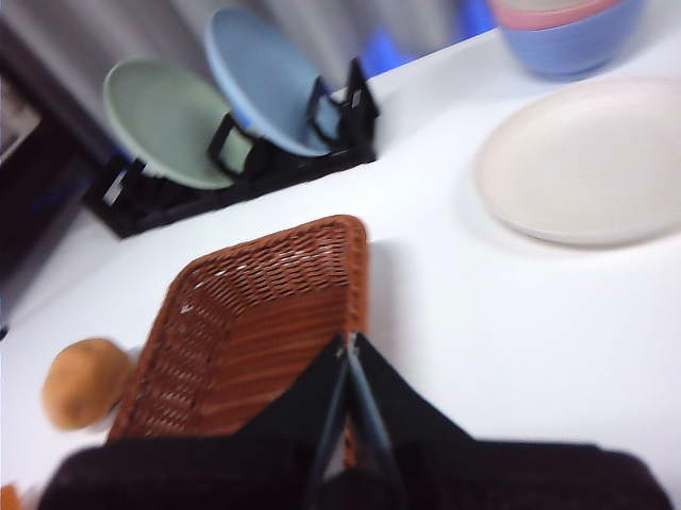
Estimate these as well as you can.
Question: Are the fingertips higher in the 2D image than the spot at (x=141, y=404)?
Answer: yes

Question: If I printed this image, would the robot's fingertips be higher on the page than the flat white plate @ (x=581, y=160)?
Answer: no

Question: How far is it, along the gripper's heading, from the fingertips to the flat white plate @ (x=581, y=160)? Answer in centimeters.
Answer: 31.0

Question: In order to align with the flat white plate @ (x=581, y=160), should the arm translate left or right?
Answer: right

